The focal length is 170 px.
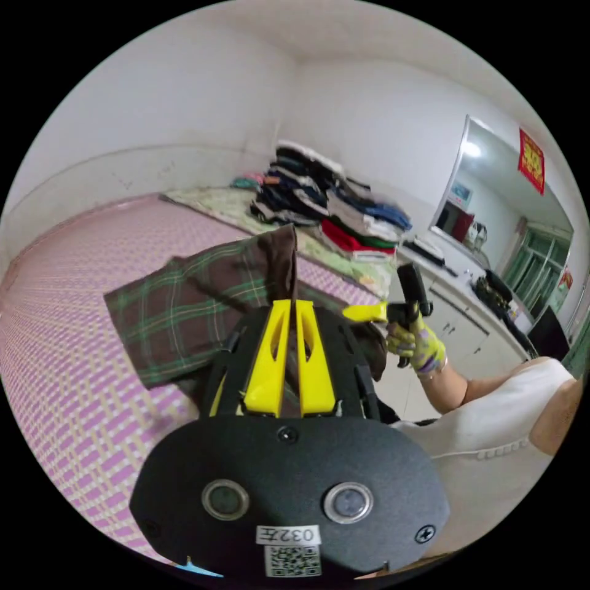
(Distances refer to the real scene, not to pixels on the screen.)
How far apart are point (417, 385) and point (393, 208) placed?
1359 millimetres

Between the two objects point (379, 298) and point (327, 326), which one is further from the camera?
point (379, 298)

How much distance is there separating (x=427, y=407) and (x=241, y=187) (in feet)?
9.40

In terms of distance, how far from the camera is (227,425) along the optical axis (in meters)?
0.05

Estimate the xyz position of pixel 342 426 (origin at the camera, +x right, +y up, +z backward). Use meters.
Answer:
(0.014, -0.042, -0.048)

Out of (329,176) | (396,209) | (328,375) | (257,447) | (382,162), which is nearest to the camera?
(257,447)

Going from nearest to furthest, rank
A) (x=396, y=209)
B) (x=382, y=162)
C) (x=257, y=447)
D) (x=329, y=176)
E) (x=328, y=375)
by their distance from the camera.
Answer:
(x=257, y=447)
(x=328, y=375)
(x=396, y=209)
(x=329, y=176)
(x=382, y=162)

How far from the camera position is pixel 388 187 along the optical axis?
1.35 m

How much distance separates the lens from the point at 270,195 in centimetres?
81.2

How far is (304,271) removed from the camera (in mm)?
656

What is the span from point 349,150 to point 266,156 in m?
1.12

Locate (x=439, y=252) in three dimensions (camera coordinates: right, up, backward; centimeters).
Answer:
(127.1, 43.1, -121.6)

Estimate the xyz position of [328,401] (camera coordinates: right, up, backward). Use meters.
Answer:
(0.012, -0.040, -0.062)

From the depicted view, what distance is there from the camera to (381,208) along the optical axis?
568mm

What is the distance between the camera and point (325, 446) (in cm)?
4.2

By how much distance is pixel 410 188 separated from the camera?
4.092 feet

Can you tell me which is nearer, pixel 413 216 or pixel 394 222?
pixel 394 222

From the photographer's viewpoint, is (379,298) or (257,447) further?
(379,298)

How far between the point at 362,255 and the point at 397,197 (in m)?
1.25

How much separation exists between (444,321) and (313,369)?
172.0cm

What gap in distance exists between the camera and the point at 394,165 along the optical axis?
1.21m

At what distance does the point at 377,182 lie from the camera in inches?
54.38

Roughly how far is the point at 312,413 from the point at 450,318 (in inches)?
67.82
